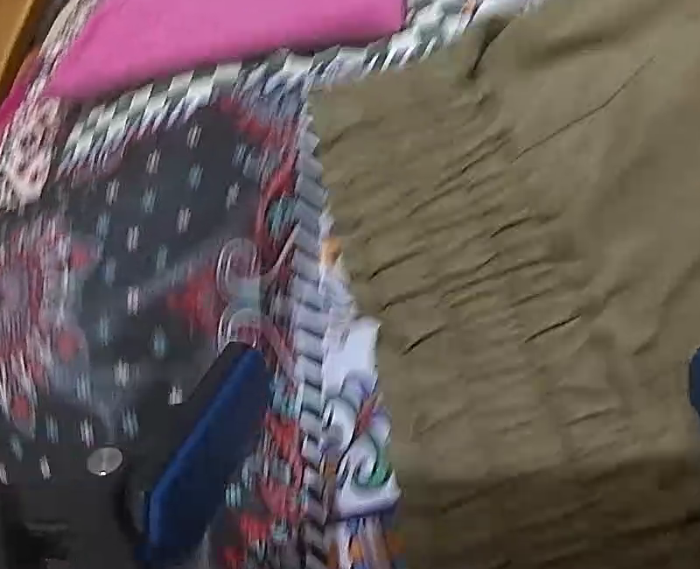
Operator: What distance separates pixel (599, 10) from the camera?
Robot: The depth is 16.1 cm.
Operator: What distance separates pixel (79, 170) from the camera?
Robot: The depth is 28.5 cm.
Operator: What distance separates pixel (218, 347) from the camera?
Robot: The depth is 19.3 cm.
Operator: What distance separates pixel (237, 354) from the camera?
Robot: The depth is 10.9 cm.
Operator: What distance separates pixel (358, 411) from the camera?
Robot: The depth is 16.5 cm.
